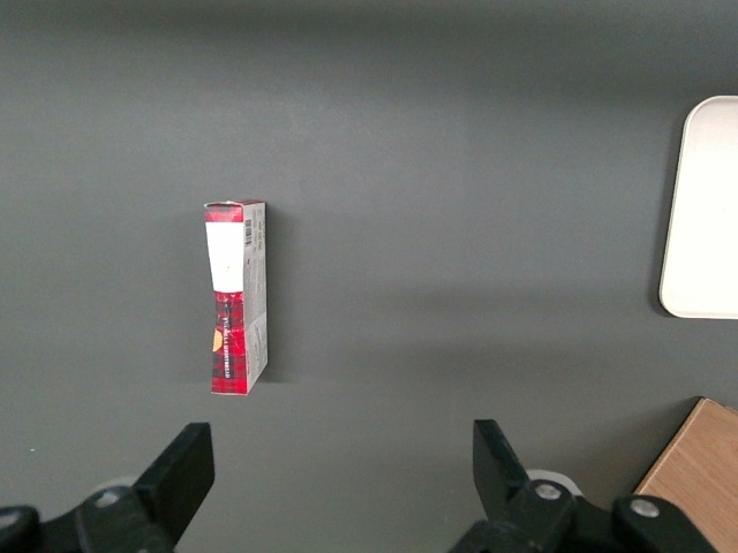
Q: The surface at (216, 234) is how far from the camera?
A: It's about 427 mm away.
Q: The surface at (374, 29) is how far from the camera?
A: It's about 485 mm away.
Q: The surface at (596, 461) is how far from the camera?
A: It's about 588 mm away.
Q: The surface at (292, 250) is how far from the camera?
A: It's about 531 mm away.
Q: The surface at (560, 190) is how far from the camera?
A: It's about 519 mm away.
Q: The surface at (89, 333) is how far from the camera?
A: It's about 544 mm away.
